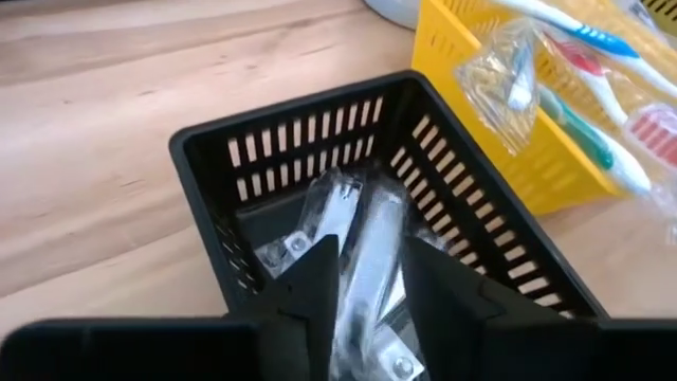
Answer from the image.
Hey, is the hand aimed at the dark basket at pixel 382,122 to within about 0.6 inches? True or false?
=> False.
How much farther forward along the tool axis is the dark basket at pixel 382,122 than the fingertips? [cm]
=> About 7.4 centimetres.
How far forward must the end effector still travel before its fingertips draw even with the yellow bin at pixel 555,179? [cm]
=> About 6.2 centimetres.
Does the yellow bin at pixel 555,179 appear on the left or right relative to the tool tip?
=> Right.
